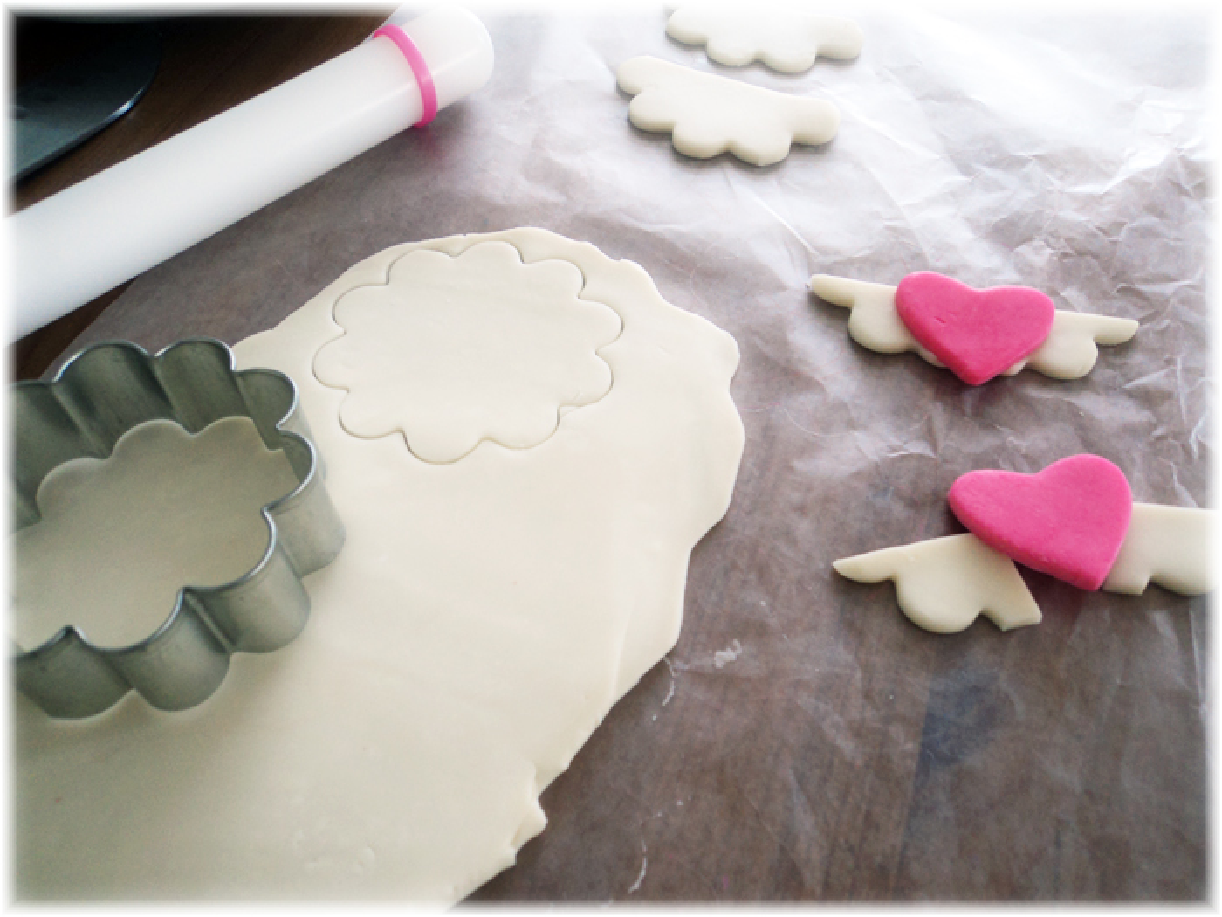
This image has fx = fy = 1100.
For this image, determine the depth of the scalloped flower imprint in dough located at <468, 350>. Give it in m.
~0.212 m
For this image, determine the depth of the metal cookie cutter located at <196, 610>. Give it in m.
~0.163 m
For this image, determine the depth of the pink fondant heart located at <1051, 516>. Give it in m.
~0.194 m
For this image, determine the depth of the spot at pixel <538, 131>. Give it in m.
~0.262 m
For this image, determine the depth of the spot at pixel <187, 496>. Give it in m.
~0.187 m
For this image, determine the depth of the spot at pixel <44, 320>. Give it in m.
~0.216 m
